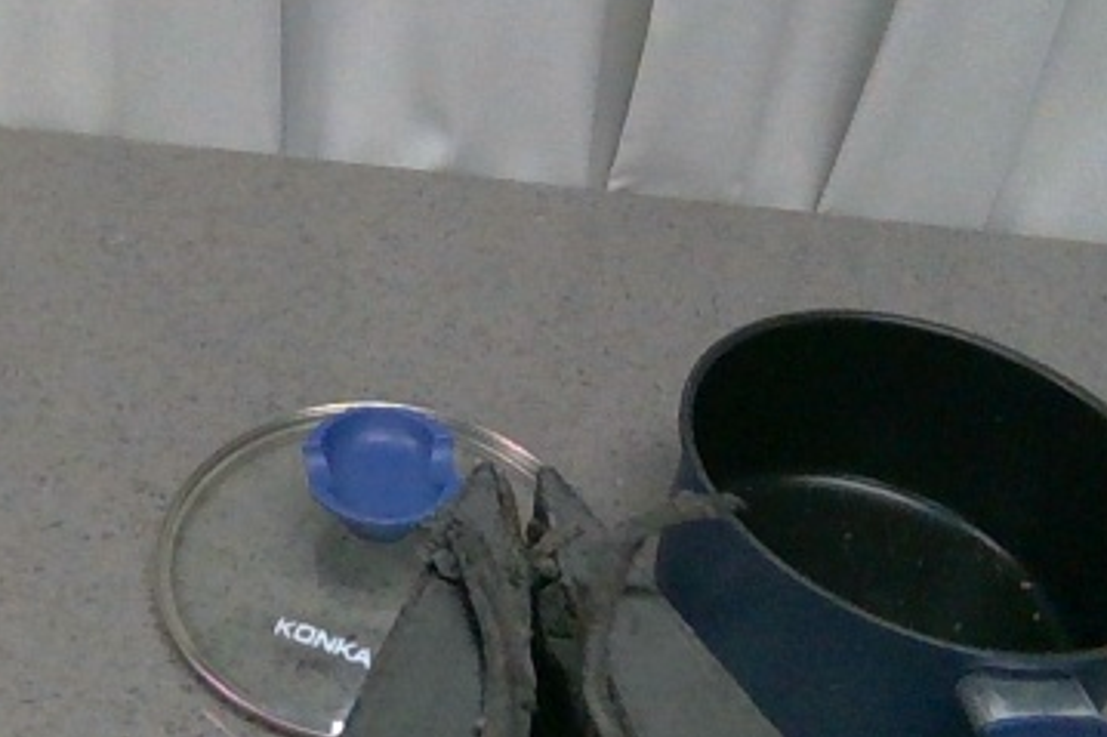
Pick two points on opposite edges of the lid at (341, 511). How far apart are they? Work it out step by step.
Real span ~ 12.2 cm
Endpoints: (202, 681), (424, 412)
Span in pixels = sqrt((424 - 202)**2 + (681 - 412)**2) = 349 px
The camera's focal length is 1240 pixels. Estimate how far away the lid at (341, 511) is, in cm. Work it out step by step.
Depth = focal length * real span / span in pixels = 1240 * 12.2 / 349 = 43.3 cm
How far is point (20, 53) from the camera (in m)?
0.73
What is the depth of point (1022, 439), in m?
0.47
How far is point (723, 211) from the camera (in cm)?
72.1
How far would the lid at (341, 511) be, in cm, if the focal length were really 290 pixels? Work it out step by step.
Depth = focal length * real span / span in pixels = 290 * 12.2 / 349 = 10.1 cm
